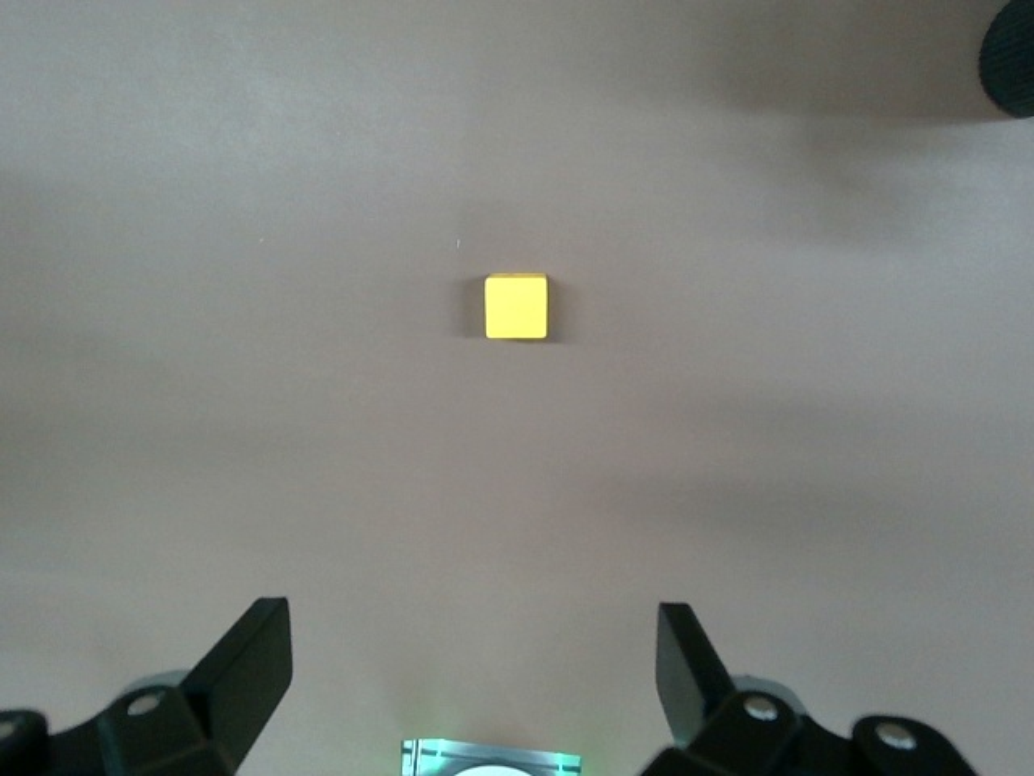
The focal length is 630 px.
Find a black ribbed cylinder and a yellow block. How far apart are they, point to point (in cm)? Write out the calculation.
Black ribbed cylinder: at (1007, 55), depth ≈ 47.0 cm
Yellow block: at (514, 298), depth ≈ 48.7 cm
Offset in the image plane ≈ 41.5 cm
Depth offset = 48.7 - 47.0 = 1.7 cm
Distance = sqrt(offset in the image plane^2 + depth offset^2) = sqrt(41.5^2 + 1.7^2) = 41.5 cm
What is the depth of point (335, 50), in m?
0.507
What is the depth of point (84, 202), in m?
0.543
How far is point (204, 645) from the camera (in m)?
0.650
